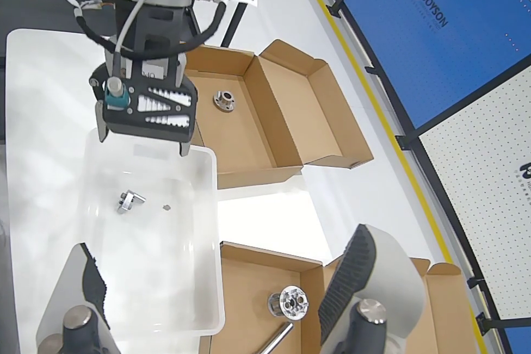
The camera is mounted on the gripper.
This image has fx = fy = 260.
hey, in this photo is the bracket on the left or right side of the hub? left
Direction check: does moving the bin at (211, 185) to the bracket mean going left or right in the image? left
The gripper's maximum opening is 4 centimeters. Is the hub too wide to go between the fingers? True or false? true
